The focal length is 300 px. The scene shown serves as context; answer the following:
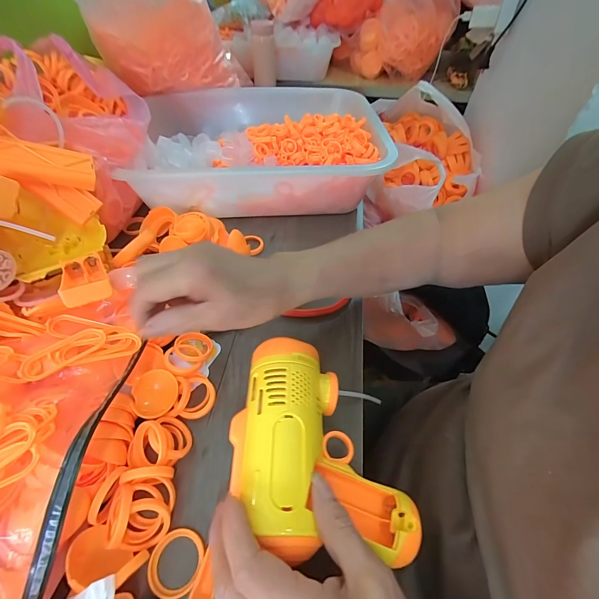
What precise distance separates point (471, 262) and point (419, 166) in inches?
21.85

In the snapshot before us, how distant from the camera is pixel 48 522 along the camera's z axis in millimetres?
176

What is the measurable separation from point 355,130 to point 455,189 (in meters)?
0.388

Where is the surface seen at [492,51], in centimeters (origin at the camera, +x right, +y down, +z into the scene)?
(41.3, -53.1, 64.5)

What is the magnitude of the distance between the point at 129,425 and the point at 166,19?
51.7cm

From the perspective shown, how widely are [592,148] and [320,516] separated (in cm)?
27.7

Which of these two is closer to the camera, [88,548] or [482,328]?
[88,548]

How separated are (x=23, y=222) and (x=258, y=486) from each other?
32.8 cm

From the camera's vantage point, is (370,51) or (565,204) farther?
(370,51)

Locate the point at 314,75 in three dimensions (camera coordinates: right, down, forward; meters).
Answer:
(0.043, -0.632, 0.850)

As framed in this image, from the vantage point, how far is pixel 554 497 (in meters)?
0.140

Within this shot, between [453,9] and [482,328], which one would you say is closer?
[482,328]

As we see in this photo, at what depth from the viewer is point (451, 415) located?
26.5 centimetres

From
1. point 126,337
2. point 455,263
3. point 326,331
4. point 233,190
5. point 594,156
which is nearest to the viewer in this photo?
point 594,156

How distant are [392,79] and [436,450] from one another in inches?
37.71

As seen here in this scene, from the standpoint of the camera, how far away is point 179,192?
38.4cm

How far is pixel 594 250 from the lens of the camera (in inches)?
6.61

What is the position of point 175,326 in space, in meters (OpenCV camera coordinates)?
(-0.088, 0.019, 0.213)

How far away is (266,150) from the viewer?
0.454 m

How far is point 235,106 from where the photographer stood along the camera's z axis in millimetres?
560

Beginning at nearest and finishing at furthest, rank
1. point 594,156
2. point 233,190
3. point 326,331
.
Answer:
point 594,156, point 326,331, point 233,190

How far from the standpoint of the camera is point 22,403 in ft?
0.673

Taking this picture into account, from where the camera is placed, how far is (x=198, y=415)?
257mm
